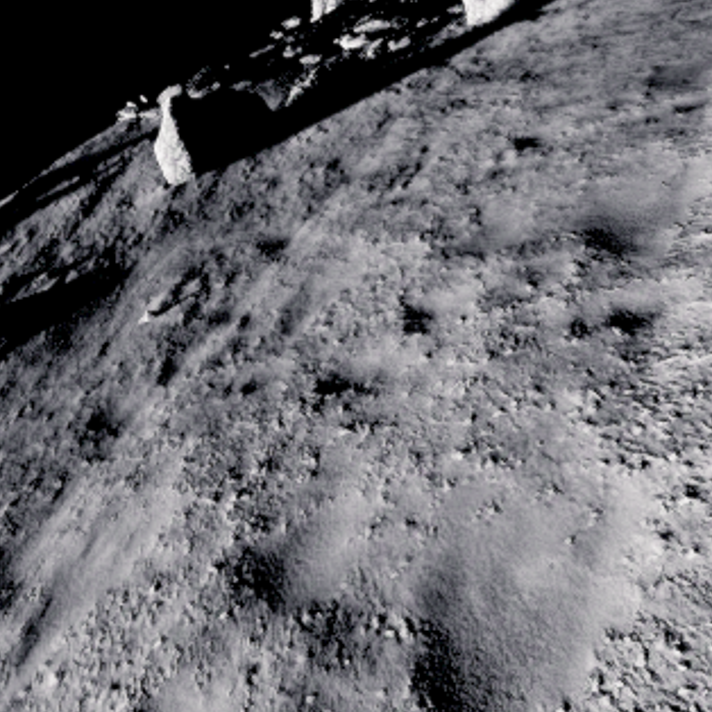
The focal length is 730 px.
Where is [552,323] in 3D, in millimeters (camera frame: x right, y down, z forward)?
(1546, -298, 5799)

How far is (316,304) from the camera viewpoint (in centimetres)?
890

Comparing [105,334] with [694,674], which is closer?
[694,674]

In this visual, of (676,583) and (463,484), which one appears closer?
(676,583)

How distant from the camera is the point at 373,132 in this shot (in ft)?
48.6

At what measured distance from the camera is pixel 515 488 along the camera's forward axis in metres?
4.52

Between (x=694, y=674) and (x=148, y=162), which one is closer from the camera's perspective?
(x=694, y=674)

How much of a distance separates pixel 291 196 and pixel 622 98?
653cm

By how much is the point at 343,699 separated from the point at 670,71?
8.83 m

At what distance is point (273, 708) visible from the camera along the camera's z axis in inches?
165

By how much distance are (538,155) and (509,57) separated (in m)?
6.84

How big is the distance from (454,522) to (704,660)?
169cm

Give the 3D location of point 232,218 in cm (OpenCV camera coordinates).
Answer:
(-248, -280, 1421)

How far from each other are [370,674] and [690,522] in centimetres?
175

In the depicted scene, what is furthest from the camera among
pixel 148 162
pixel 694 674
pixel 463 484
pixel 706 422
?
pixel 148 162

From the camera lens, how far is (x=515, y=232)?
7.53 meters

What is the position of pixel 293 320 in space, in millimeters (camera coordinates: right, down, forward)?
(-770, -483, 8893)

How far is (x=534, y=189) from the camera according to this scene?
8272 mm

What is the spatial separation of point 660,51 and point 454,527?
899 centimetres

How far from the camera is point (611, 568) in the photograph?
371 centimetres

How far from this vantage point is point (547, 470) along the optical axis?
450cm

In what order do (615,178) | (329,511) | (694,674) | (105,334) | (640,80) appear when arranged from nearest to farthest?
(694,674) → (329,511) → (615,178) → (640,80) → (105,334)

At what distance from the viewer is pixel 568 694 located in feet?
11.0
